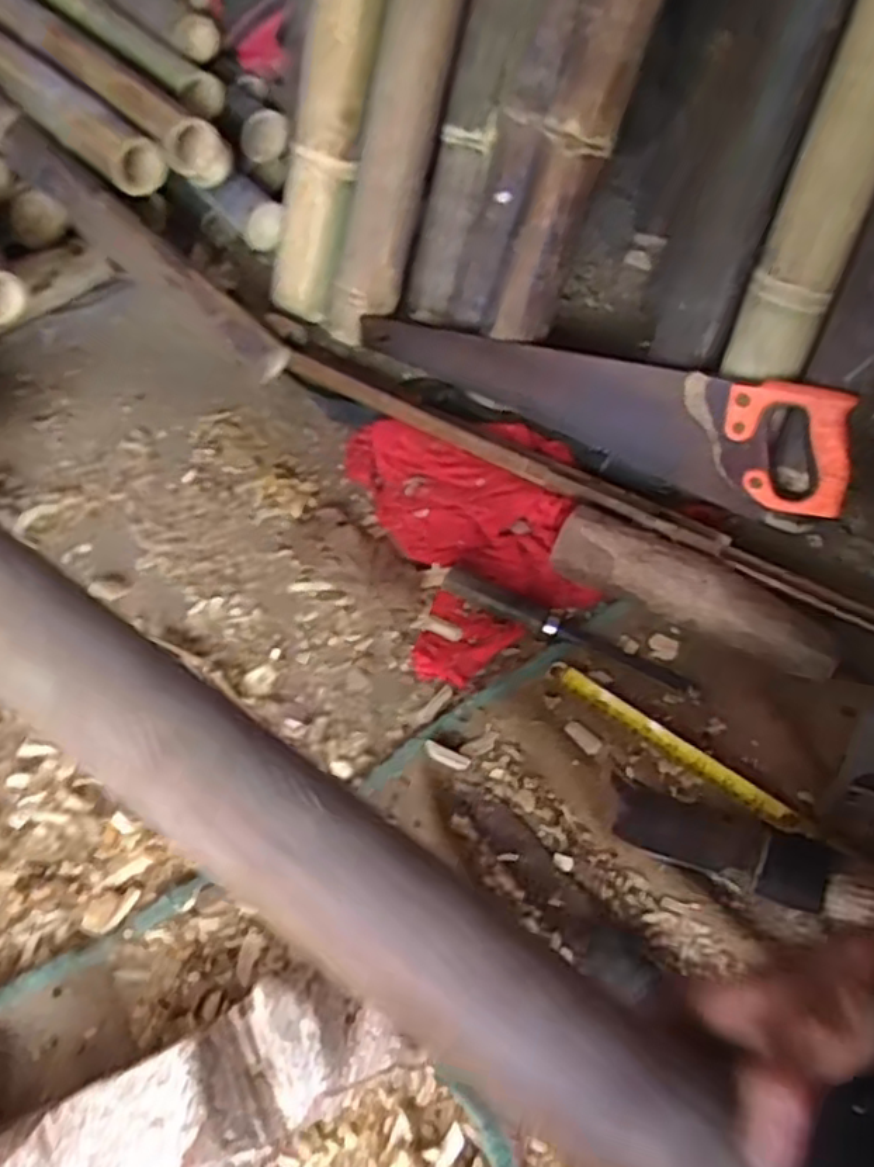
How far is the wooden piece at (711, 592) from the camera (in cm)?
77.1
